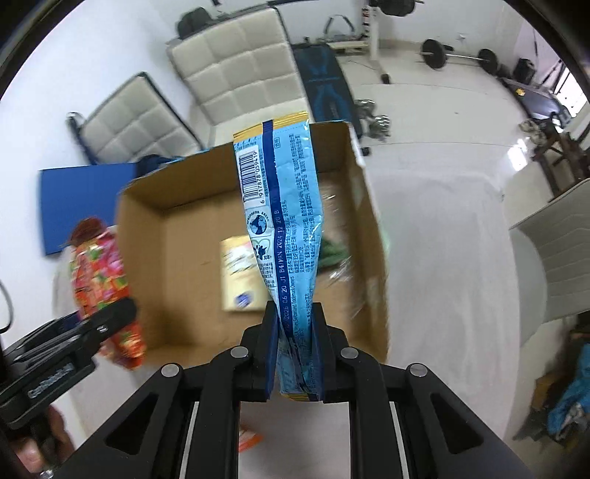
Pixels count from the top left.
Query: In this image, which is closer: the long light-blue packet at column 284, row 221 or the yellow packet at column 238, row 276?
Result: long light-blue packet
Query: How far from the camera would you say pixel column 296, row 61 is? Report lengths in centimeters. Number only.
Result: 112.1
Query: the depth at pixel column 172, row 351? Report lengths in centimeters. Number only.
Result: 28.2
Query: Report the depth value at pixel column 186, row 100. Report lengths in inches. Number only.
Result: 27.0
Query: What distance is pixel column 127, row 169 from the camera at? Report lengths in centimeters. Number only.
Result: 67.7
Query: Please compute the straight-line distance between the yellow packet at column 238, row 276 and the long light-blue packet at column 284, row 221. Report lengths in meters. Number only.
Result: 0.190
